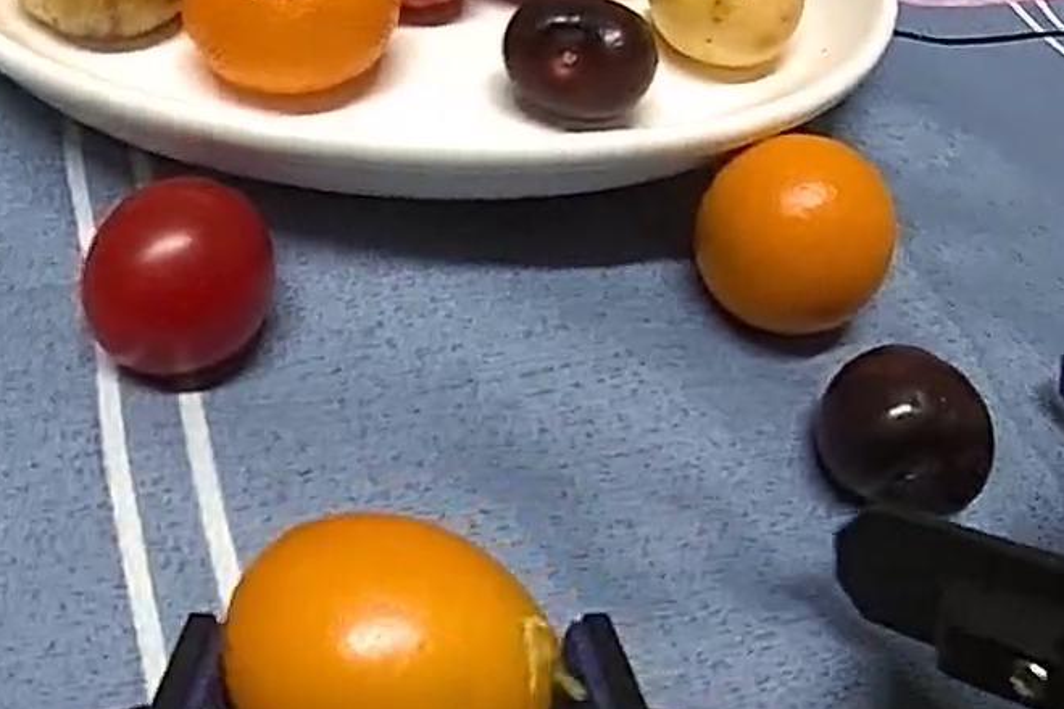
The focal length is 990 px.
What width must the gripper clear to close on the red tomato at (182, 266)? Give it in cm. A rough figure will do. 3 centimetres.
What is the depth value of the red tomato at (182, 266)? Give it in cm. A rough figure will do. 15 centimetres.
